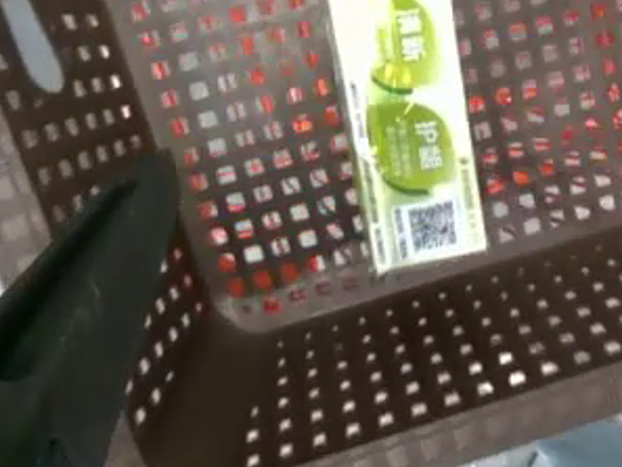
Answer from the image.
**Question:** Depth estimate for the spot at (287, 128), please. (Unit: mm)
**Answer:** 279 mm.

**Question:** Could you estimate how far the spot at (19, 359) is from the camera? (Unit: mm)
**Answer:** 85 mm.

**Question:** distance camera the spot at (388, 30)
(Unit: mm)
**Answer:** 226 mm.

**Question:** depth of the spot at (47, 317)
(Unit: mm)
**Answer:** 89 mm.

